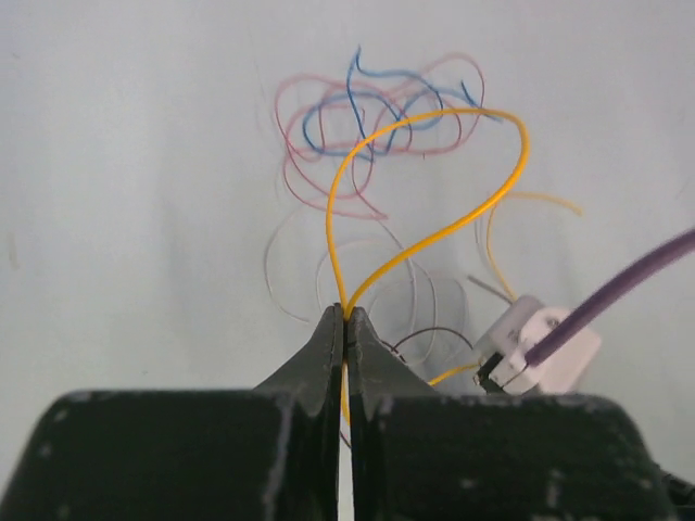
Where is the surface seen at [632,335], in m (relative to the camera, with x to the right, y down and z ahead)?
(0.272, 0.070, 0.407)

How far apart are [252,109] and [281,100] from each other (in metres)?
0.026

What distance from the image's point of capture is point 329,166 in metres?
0.357

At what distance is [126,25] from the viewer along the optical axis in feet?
1.091

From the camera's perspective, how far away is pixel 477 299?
37.4 cm

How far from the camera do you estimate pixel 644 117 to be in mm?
443

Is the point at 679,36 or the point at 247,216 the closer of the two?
the point at 247,216

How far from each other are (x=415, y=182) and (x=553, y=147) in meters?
0.152

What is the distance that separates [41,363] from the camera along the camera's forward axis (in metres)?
0.292

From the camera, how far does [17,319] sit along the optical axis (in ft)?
0.958

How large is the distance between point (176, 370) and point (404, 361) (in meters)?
0.178

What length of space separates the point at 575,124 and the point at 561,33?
0.099 meters

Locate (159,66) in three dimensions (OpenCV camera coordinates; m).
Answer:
(-0.153, -0.157, 0.334)

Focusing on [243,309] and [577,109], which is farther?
[577,109]

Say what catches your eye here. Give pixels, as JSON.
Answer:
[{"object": "yellow wire", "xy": [434, 233]}]

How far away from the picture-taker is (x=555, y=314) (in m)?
0.218

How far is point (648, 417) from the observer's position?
0.400 meters

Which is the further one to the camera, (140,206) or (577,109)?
(577,109)
